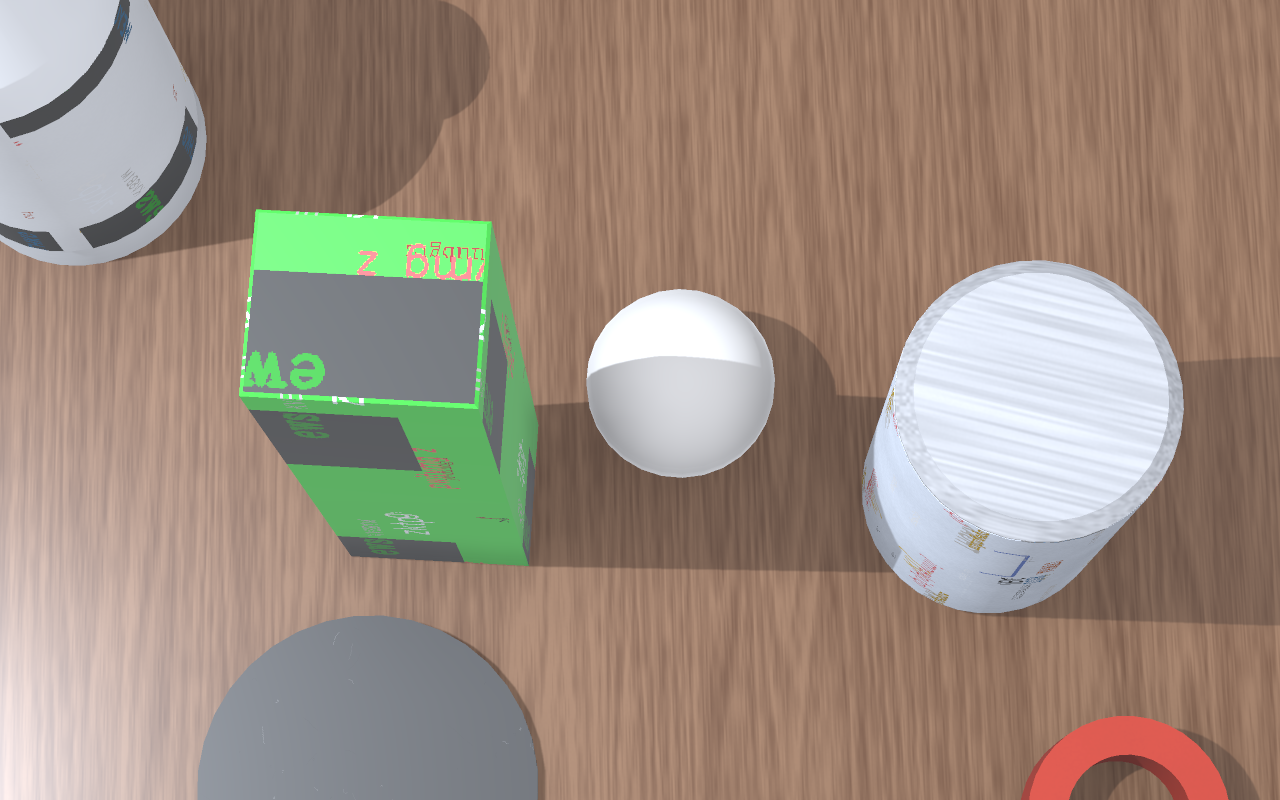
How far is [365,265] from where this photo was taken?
0.560 metres

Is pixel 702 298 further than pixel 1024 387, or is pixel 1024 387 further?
pixel 702 298

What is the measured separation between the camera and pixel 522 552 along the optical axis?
2.379ft

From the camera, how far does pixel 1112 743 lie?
71.6 centimetres

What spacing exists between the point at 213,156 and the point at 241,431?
0.259 ft

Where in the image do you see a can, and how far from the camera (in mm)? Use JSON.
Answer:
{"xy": [1019, 434], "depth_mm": 629}

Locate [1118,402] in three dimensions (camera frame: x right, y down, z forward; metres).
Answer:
(0.109, 0.001, 0.631)

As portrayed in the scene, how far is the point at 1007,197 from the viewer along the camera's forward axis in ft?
2.521

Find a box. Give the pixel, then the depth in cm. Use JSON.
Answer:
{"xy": [394, 382], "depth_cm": 55.4}

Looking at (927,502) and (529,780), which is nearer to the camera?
(927,502)

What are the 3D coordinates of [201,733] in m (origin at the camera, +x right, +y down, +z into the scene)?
(-0.117, 0.089, 0.739)

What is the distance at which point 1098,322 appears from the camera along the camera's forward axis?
635mm

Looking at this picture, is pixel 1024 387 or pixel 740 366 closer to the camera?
pixel 1024 387

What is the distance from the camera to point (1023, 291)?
2.088ft

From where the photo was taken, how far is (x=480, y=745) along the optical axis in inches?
28.87

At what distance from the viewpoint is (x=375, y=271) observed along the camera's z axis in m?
0.559

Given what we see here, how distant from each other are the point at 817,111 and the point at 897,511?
14.2 centimetres

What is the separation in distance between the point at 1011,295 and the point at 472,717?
0.195 m

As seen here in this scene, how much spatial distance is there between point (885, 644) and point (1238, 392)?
11.9cm
